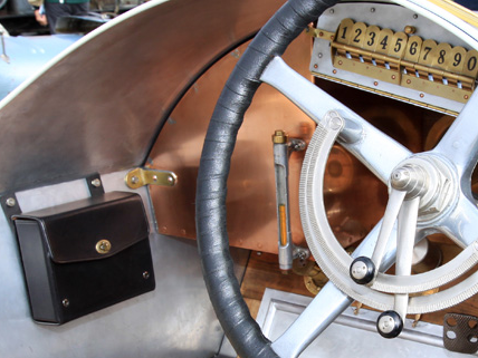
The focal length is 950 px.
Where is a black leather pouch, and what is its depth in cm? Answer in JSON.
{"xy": [85, 255], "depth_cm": 117.6}
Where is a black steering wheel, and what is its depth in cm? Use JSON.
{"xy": [456, 207], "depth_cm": 81.2}
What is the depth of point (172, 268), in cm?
136.3
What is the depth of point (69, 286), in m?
1.164
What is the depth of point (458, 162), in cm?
81.3
